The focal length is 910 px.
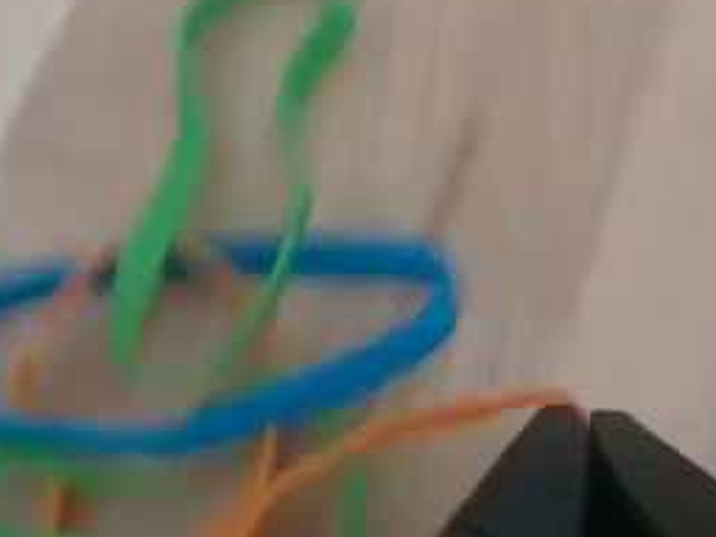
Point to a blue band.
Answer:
(180,345)

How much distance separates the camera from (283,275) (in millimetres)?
136

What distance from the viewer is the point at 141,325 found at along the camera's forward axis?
0.456ft

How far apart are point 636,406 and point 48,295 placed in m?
0.088

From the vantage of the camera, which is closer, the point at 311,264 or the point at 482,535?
the point at 482,535

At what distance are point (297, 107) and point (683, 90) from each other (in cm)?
6.2

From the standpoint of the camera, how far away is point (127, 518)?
0.131 m

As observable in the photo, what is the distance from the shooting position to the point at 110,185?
0.484 feet

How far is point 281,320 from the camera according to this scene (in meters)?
0.138

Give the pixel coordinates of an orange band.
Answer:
(339,462)

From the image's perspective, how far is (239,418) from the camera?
126mm

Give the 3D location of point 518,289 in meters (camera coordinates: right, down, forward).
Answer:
(0.025, 0.003, 0.136)

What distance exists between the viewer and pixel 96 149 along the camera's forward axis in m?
0.149

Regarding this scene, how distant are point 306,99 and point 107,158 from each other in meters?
0.032

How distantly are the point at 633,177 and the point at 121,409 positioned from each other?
8.4 cm

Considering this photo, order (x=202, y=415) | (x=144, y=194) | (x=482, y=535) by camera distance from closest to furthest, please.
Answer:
(x=482, y=535)
(x=202, y=415)
(x=144, y=194)

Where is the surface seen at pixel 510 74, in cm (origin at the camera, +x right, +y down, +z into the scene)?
(2.5, -3.1, 14.6)

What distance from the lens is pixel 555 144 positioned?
0.466 feet

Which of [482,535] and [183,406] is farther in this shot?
[183,406]
